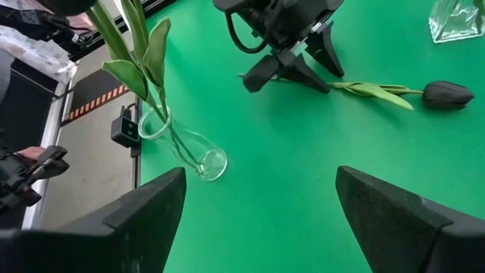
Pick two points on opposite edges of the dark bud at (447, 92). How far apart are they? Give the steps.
Physical size ≈ 3.2 cm
Edges: (447, 82), (447, 108)
Apparent size = 108 - 82 = 26 px
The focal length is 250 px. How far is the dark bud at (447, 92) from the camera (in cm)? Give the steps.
Distance from the camera = focal length × physical size / apparent size = 250 × 3.2 / 26 = 30.8 cm
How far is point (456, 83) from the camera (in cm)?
32.1
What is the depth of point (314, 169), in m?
0.344
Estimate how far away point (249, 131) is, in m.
0.417
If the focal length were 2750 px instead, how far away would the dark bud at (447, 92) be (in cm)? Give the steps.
Distance from the camera = focal length × physical size / apparent size = 2750 × 3.2 / 26 = 338.5 cm
